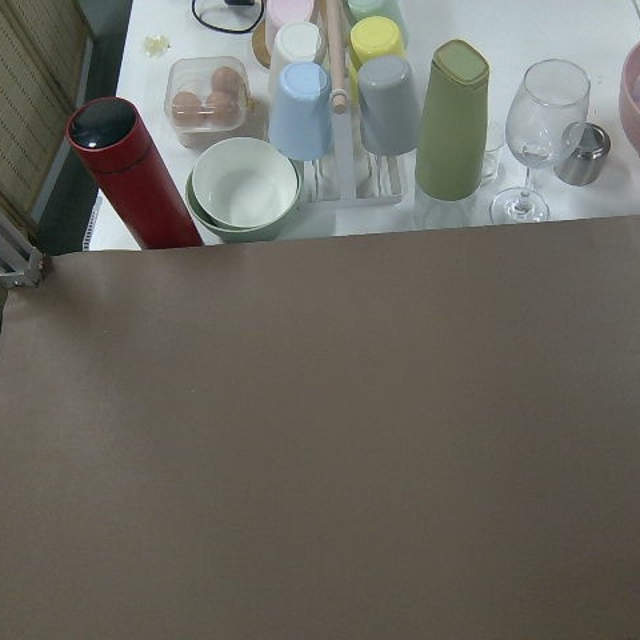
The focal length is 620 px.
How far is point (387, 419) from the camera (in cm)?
53.1
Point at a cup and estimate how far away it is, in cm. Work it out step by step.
Pixel: (302, 120)
Opposite edges: (300, 63), (300, 159)
Span in pixels = 159 - 63 = 96 px
True span: about 10.0 cm
Depth = focal length * true span / span in pixels = 620 * 10.0 / 96 = 64.6 cm
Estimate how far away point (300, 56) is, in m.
0.66
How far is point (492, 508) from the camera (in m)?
0.49
